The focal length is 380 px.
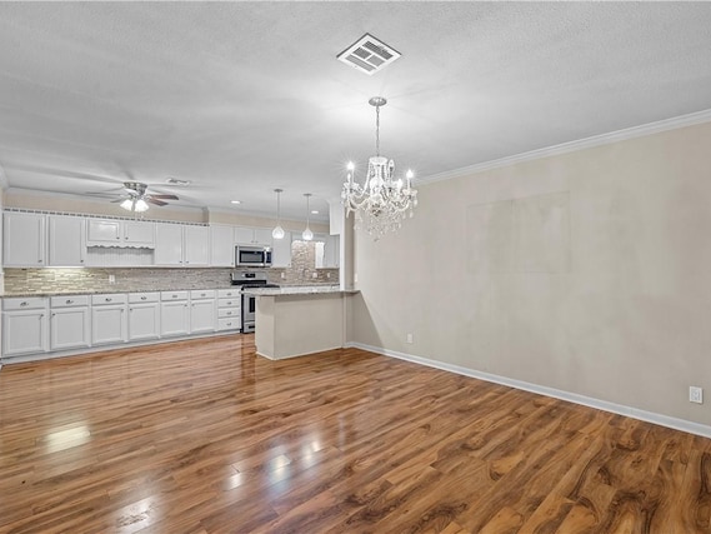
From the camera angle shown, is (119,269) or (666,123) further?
(119,269)

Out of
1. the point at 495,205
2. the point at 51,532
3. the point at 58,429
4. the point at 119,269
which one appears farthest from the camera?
the point at 119,269

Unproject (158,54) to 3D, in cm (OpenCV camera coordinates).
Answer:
(-113, -123, 222)

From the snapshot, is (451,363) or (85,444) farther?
(451,363)

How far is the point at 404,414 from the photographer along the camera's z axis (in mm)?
3448

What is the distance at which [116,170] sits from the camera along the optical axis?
481 centimetres

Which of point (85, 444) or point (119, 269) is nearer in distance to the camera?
point (85, 444)

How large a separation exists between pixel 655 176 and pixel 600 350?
1.64 m

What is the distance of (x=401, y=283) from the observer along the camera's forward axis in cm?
552

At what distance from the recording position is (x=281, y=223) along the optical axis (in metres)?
8.82

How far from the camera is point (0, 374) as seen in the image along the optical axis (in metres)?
4.87

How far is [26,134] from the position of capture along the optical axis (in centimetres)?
356

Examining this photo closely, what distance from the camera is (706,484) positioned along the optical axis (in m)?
2.27

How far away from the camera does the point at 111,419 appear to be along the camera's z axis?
3.41 meters

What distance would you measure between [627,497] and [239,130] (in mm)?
3925

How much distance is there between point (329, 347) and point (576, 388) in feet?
11.8

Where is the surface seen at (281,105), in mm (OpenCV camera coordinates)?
(-559, -1231, 2897)

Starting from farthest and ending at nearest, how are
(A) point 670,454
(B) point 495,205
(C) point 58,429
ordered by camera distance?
(B) point 495,205 → (C) point 58,429 → (A) point 670,454

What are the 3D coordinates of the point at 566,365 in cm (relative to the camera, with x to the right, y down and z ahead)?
(216, 101, 375)

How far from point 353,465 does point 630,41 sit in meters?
3.05

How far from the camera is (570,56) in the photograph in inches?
84.5

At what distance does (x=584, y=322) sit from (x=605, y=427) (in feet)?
3.19

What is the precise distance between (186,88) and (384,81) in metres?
1.36
